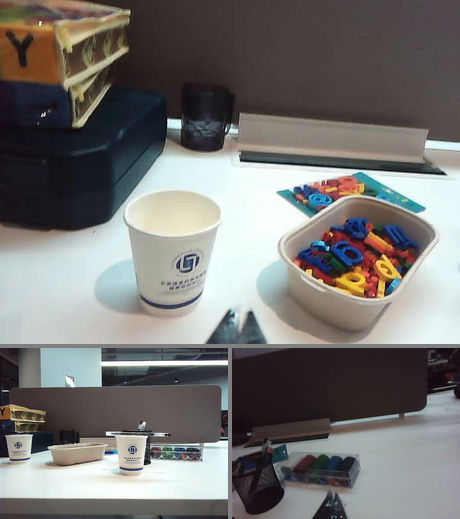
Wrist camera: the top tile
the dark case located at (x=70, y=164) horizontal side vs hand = left
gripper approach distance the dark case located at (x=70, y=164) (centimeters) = 27.3
